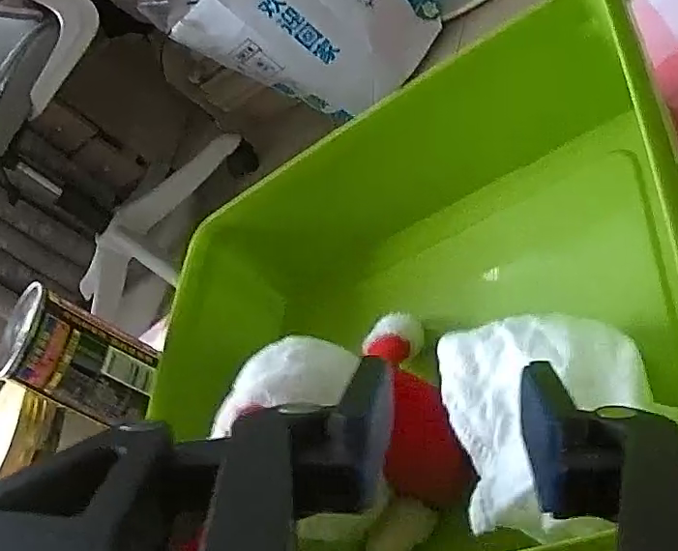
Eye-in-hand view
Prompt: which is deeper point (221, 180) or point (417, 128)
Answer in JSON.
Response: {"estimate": "point (221, 180)"}

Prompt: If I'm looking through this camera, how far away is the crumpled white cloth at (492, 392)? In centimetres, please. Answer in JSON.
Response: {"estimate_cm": 20.7}

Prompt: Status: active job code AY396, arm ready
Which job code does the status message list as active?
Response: The active job code is AY396.

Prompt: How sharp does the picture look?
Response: Somewhat soft and grainy

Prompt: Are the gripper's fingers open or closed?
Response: Open

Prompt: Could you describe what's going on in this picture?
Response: A dark two-fingered gripper reaches into a bright green plastic bin holding a red and white soft item with a pompom and a piece of white fabric. Around the bin there is a can with a colourful label, a white bag with blue Chinese characters, and some white plastic furniture legs.

